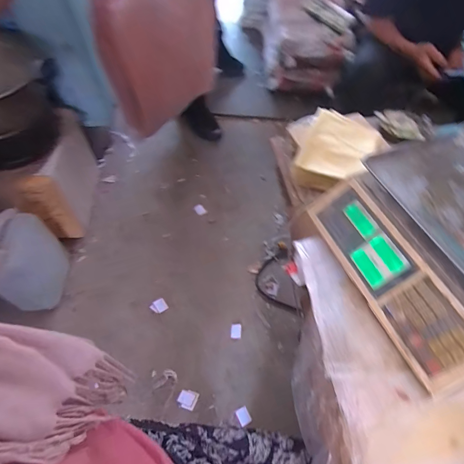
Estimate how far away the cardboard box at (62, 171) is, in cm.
97.6
